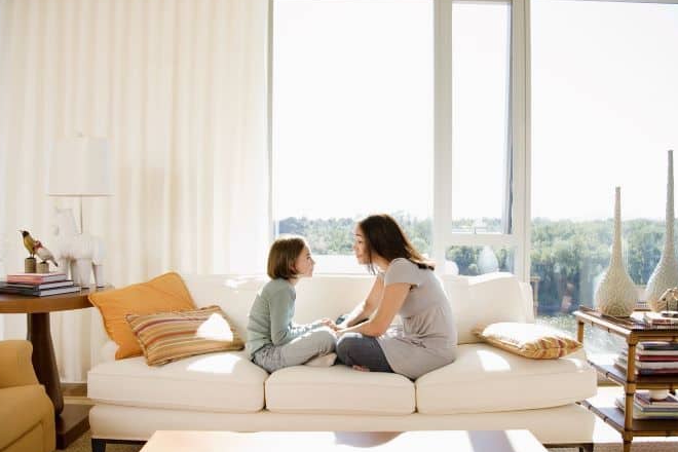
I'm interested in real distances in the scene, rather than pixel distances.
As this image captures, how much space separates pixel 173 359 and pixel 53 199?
190cm

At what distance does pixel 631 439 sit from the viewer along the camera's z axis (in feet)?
8.32

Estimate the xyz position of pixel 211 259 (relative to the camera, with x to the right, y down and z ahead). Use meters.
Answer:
(-0.87, 0.23, 3.84)

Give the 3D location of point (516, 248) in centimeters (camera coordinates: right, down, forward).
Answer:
(125, 16, 401)

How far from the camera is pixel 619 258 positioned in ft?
9.60

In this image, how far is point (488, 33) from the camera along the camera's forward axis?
4.09 metres

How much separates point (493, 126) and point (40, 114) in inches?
125

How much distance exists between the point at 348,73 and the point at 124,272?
2.12 meters

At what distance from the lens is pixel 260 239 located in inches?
152

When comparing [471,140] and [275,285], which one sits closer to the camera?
[275,285]

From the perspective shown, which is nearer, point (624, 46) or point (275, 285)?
point (275, 285)

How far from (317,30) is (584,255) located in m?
2.50

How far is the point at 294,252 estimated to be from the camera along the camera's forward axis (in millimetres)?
2621

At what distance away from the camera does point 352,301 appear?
9.89ft

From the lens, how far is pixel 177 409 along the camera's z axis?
2466mm

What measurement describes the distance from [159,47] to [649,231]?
3671 millimetres

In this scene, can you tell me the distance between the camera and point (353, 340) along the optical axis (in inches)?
102

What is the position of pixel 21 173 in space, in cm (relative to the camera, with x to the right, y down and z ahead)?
(-220, -36, 388)

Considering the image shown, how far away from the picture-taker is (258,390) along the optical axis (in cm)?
243

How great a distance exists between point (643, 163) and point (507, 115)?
3.40ft

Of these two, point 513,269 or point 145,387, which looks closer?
point 145,387
